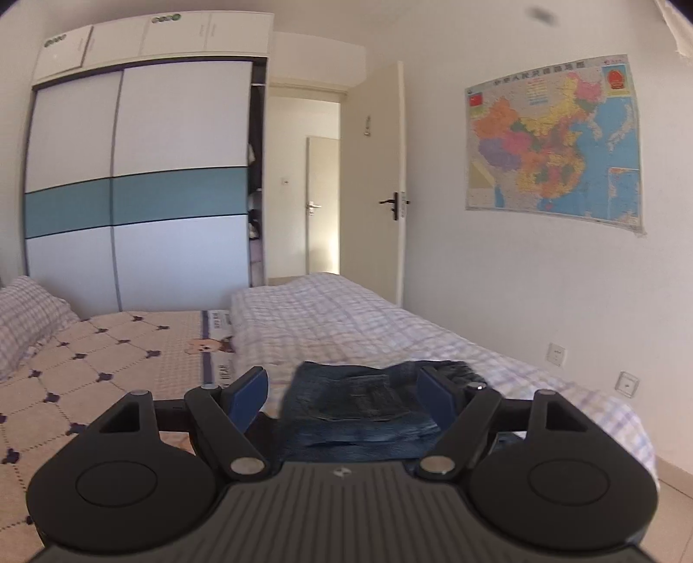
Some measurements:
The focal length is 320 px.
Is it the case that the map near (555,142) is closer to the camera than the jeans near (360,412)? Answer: No.
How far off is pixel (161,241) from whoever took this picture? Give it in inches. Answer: Looks like 67.6 inches.
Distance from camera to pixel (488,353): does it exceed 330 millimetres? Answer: Yes.
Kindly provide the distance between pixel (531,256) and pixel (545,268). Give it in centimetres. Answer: It's about 9.3 centimetres.
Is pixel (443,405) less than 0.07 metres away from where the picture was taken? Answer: No.
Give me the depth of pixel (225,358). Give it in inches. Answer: That's 38.0 inches.
